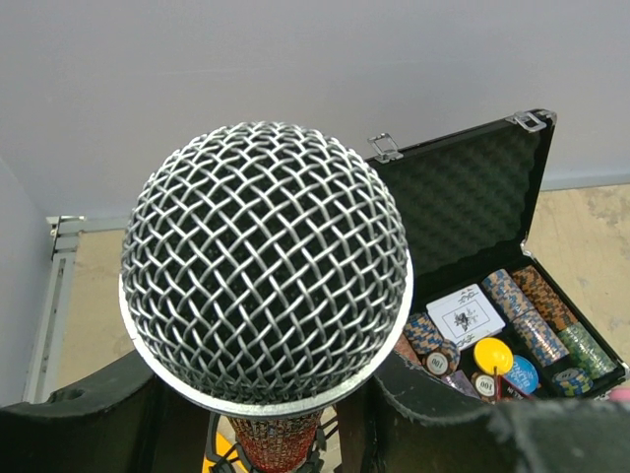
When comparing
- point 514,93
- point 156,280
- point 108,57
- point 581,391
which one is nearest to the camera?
point 156,280

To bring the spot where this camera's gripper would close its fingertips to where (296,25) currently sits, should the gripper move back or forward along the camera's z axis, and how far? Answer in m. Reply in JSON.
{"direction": "forward", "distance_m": 0.331}

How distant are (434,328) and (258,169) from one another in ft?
1.758

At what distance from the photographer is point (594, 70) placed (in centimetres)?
60.8

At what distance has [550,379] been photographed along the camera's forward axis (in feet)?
1.805

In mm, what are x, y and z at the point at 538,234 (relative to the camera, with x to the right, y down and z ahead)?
(371, -4, 714)

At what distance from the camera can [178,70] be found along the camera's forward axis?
1.627ft

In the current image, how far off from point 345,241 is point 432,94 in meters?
0.580

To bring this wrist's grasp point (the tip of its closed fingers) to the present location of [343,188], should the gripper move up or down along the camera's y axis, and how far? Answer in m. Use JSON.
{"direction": "up", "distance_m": 0.034}

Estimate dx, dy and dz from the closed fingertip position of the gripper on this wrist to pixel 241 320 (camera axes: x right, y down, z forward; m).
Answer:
(0.003, -0.012, -0.082)

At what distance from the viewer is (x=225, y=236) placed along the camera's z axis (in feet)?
0.219

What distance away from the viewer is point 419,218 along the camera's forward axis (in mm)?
542

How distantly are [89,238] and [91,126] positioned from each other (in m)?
0.190

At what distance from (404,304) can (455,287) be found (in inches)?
22.17

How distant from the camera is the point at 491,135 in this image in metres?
0.513

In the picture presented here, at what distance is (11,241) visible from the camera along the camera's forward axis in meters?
0.538

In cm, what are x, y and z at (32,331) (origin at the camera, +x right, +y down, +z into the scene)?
(-39.4, 13.3, 56.8)

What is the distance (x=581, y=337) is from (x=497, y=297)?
11.1 centimetres

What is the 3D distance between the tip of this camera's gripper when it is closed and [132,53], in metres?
0.441

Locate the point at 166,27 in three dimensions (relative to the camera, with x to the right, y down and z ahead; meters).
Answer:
(-0.161, -0.227, 0.452)

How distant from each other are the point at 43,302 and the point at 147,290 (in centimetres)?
64.9

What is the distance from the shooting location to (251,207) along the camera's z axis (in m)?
0.068

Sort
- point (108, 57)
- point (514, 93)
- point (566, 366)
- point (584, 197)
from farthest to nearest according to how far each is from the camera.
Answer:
point (584, 197) → point (514, 93) → point (566, 366) → point (108, 57)

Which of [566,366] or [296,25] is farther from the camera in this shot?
[566,366]

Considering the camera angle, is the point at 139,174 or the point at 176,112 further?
the point at 139,174

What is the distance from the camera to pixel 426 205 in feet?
1.760

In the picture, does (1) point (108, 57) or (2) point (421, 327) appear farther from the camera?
(2) point (421, 327)
